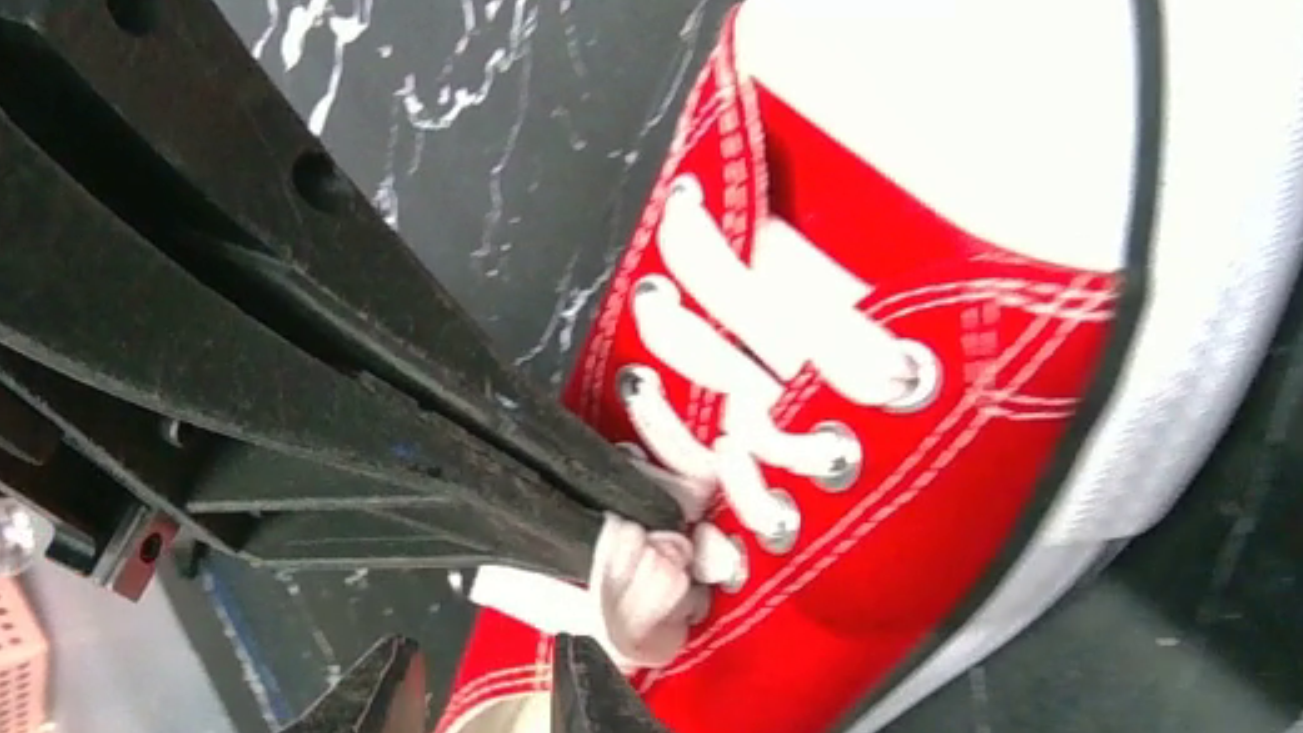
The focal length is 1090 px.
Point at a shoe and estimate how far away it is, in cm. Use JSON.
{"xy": [929, 336], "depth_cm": 13.8}
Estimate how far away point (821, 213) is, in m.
0.15
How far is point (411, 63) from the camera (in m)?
0.29
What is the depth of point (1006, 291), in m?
0.13
